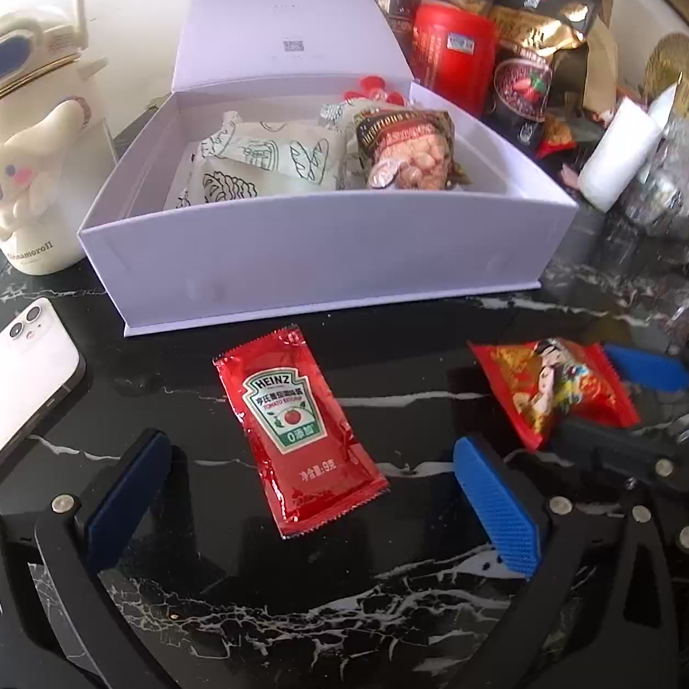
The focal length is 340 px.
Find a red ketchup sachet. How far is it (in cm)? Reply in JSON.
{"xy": [317, 474], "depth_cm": 10.2}
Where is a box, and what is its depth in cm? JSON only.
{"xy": [268, 51], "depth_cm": 22.9}
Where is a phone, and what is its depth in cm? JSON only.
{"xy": [30, 365], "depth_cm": 11.9}
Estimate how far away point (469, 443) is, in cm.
9.7
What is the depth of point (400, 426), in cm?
12.0
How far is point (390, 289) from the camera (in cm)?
14.8
